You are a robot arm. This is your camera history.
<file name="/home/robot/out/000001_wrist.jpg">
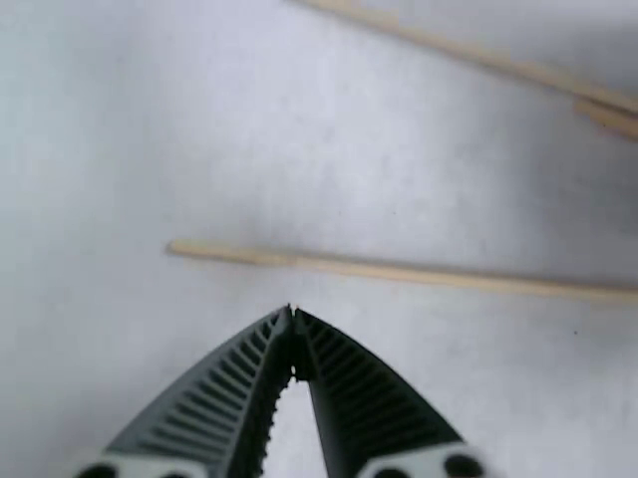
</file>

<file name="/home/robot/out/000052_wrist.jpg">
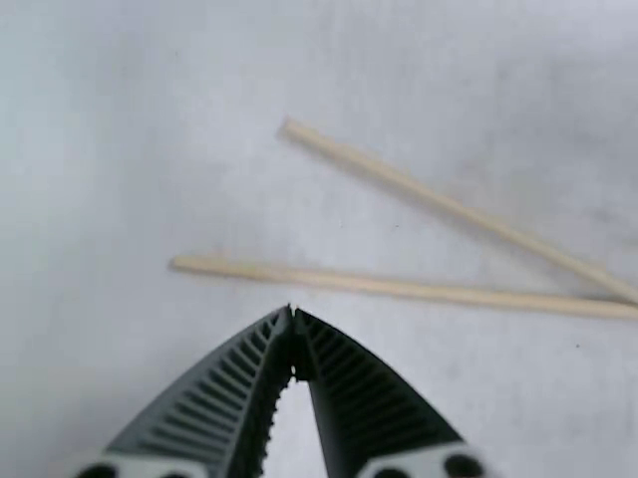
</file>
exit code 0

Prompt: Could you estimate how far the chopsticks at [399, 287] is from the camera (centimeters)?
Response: 16.1 cm.

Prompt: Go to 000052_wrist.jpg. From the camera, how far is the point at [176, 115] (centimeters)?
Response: 17.2 cm.

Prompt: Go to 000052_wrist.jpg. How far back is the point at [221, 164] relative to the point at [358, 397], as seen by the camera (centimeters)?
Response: 7.1 cm.

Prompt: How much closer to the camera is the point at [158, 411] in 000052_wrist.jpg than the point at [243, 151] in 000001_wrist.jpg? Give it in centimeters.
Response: 8.2 cm.

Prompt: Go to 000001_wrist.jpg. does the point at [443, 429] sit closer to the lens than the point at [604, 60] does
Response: Yes.

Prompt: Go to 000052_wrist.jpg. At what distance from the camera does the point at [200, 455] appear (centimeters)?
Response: 8.5 cm.

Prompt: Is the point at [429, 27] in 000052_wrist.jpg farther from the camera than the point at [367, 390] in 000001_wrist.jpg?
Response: Yes.

